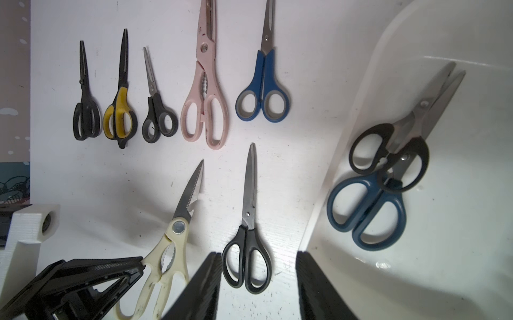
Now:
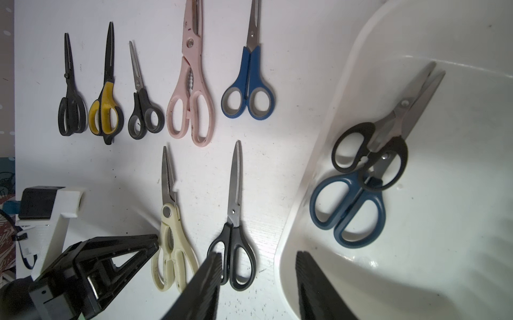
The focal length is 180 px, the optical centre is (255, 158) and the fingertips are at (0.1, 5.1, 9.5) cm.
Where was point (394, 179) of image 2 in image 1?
[414, 180]
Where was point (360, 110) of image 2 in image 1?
[378, 111]
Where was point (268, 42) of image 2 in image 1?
[282, 46]
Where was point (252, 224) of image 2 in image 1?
[267, 227]
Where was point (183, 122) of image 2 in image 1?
[197, 125]
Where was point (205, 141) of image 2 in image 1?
[219, 144]
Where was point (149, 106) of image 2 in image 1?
[163, 110]
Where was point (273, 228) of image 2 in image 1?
[288, 231]
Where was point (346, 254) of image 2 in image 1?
[364, 256]
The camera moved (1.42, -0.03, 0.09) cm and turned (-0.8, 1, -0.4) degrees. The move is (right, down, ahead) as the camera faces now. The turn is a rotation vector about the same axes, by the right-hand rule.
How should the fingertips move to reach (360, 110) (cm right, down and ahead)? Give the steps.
In image 1: (378, 111)
Lens distortion: small
With the camera's turn undone = (378, 111) rotated by (0.8, -1, 0.4) degrees = (374, 110)
Shift in x = 374 - 360 = 14 px
Pixels from centre = 374 - 255 = 119 px
Depth = (focal length * move right - pixels from centre * move ahead) / shift = (180 * 1.42 - 119 * 0.09) / 14 = (255.6 - 10.71) / 14 = 244.89 / 14 = 17.5 cm
Right of the camera: about 10.2 cm
Down from the camera: about -4.4 cm
Offset = (right, down, depth) - fingertips = (10.2, -4.4, 17.5) - (0.1, 5.1, 9.5) = (10.1, -9.5, 8.0) cm
Between the fingers? no
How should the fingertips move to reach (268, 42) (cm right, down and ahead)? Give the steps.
In image 1: (282, 46)
Lens distortion: small
With the camera's turn undone = (282, 46) rotated by (0.8, -1, 0.4) degrees = (280, 43)
Shift in x = 280 - 268 = 12 px
Pixels from centre = 280 - 255 = 25 px
Depth = (focal length * move right - pixels from centre * move ahead) / shift = (180 * 1.42 - 25 * 0.09) / 12 = (255.6 - 2.25) / 12 = 253.35 / 12 = 21.1 cm
Right of the camera: about 1.5 cm
Down from the camera: about -12.7 cm
Offset = (right, down, depth) - fingertips = (1.5, -12.7, 21.1) - (0.1, 5.1, 9.5) = (1.4, -17.8, 11.6) cm
Between the fingers? no
